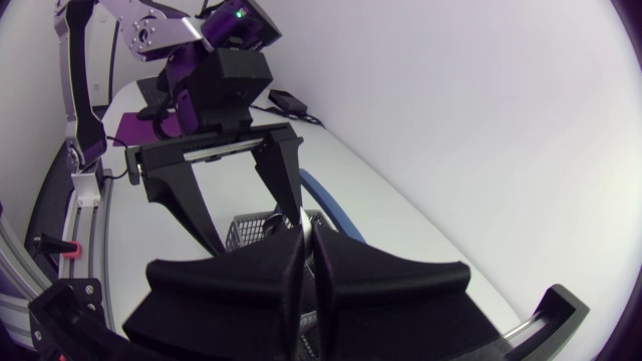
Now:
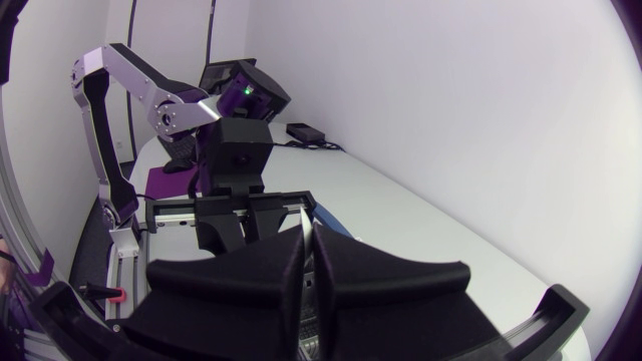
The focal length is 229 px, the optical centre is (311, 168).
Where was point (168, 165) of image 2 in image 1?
[143, 112]
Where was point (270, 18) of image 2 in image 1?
out of view
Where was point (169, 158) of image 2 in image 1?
[144, 105]
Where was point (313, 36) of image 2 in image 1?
[316, 8]
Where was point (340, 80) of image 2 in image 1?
[334, 56]
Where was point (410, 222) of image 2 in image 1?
[382, 209]
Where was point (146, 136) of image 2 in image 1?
[125, 82]
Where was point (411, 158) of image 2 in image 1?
[392, 147]
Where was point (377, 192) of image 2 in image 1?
[352, 173]
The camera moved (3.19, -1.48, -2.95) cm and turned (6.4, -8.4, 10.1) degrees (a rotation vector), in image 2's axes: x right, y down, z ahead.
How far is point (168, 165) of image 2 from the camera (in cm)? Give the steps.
In image 1: (143, 112)
Lens distortion: too large to triangulate
Depth by eye ≈ 74.5 cm
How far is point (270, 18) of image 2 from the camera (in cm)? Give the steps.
In image 1: out of view, so can't triangulate
Depth by eye ≈ 170.6 cm
